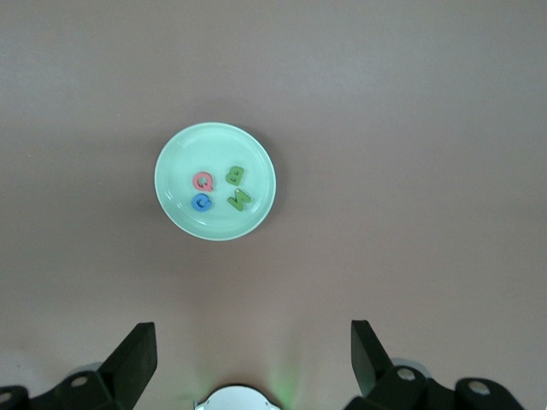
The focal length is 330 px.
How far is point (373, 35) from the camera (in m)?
0.498
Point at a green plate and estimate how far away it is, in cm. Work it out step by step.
Location: (215, 182)
Endpoints: (154, 182), (276, 182)
Span in the image = 276 - 154 = 122 px
Real span ≈ 20.0 cm
Depth = focal length · real span / span in the image = 330 · 20.0 / 122 = 54.1 cm
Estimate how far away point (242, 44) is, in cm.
50.3
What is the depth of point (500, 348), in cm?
66.8
